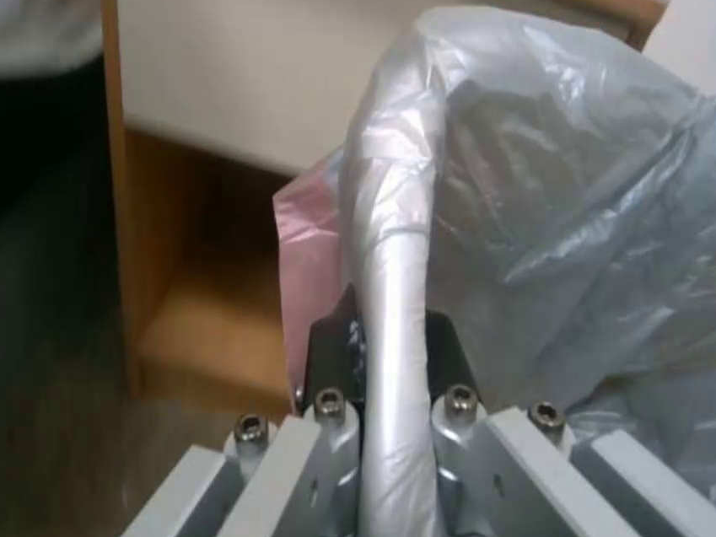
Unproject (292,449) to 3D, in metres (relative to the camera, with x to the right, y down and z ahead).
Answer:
(-0.013, 0.028, 0.084)

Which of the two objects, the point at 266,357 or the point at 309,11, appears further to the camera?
the point at 266,357

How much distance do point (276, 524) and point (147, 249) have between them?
43.6 cm

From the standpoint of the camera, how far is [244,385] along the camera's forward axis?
48.9cm

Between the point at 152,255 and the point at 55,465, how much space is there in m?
0.20

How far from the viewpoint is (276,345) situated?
1.746ft

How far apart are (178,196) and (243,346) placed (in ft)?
0.54

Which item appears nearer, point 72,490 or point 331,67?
point 331,67

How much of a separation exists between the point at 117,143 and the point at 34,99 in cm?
11.2

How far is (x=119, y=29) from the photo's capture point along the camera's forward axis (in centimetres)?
30.9

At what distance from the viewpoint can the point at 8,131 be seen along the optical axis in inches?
14.28

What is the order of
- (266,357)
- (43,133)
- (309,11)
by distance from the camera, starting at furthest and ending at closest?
(266,357)
(43,133)
(309,11)

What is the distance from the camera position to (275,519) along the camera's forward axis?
0.227 ft

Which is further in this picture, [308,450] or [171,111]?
[171,111]

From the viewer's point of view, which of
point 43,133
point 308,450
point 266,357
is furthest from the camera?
point 266,357

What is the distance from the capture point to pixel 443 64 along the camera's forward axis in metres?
0.13

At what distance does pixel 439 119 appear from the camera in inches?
5.12

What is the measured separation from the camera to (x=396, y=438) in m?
0.10

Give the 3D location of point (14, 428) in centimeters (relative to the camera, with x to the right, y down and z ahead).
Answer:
(-38.4, 13.4, 44.0)

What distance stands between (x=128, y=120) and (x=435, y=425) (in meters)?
0.34

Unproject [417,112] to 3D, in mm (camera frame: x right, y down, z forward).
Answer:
(18, -36, 128)

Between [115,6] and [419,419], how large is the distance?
1.090ft

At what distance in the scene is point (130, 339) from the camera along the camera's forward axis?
1.501 ft
